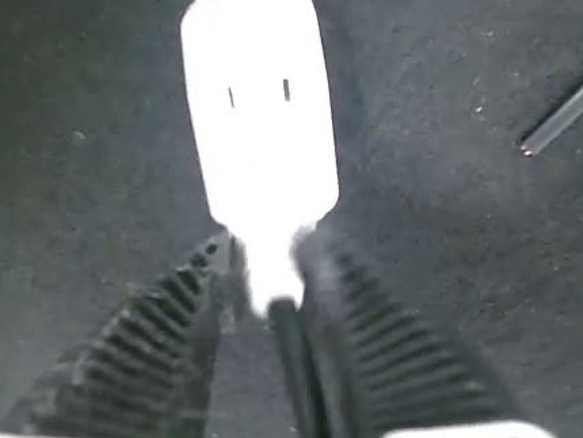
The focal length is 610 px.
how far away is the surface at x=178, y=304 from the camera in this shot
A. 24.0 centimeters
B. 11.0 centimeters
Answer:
B
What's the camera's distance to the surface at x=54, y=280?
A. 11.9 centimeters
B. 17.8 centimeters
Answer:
B
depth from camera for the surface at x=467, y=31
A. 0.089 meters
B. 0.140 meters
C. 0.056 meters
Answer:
B
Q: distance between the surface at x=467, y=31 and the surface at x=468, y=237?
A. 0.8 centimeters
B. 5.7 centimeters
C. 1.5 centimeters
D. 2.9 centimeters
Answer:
B
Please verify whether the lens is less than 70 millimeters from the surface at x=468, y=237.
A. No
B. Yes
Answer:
A
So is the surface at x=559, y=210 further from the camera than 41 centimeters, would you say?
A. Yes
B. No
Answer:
B
